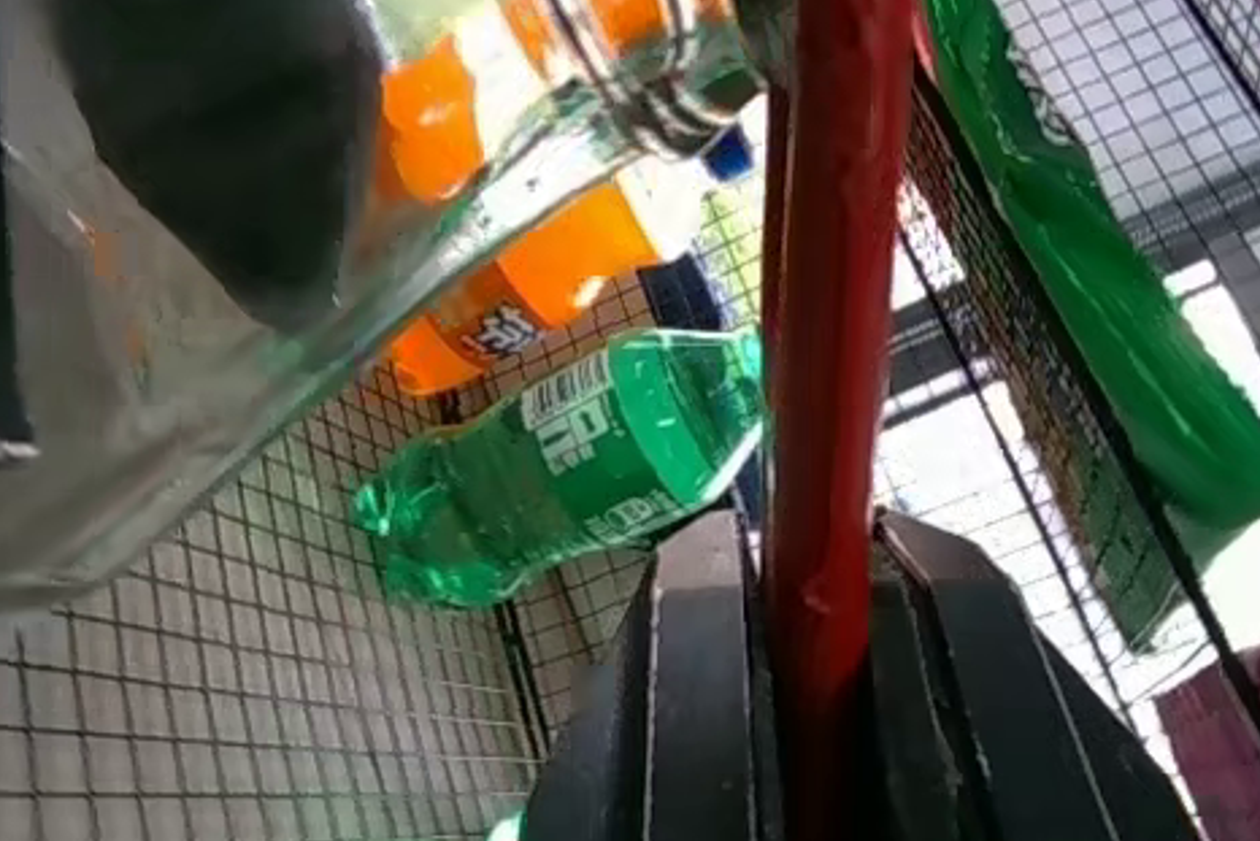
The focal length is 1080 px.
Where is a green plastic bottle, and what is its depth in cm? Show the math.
Location: (625, 442)
Edge pixels: (533, 384), (613, 544)
Size in pixels = √((613 − 533)² + (544 − 384)²) = 179 px
Real size ≈ 5.5 cm
Depth = focal length × real size / size in pixels = 1080 × 5.5 / 179 = 33.2 cm
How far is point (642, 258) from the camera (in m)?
0.38
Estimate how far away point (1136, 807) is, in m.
0.06
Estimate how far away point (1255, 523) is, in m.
0.17
